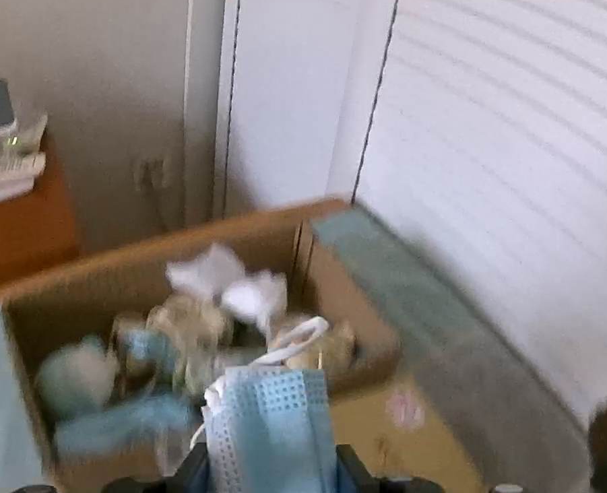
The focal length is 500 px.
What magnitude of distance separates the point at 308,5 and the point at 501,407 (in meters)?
0.551

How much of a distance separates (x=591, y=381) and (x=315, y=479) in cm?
33.1

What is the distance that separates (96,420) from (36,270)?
32.8cm

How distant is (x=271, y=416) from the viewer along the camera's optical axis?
0.432 feet

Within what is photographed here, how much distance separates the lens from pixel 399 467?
9.46 inches

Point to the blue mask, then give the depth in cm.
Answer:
[277,456], 12.6 cm

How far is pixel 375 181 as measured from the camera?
555mm

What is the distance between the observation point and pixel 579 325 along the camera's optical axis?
0.358 m

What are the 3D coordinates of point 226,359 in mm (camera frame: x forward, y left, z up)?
(305, 48, -70)

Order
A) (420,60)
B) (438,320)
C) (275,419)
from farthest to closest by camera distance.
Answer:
(420,60) > (438,320) > (275,419)

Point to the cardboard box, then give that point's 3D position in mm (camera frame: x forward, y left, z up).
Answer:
[347, 302], at (349, -31, -39)

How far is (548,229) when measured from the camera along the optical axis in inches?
14.65

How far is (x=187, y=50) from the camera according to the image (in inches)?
34.61

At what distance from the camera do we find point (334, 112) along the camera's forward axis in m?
0.641

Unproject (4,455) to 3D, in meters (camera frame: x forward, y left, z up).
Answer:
(0.264, 0.196, -0.129)

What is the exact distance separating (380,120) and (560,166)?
218mm

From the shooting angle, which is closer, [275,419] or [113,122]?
[275,419]

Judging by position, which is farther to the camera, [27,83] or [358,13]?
[27,83]

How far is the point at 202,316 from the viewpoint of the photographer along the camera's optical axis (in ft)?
1.096
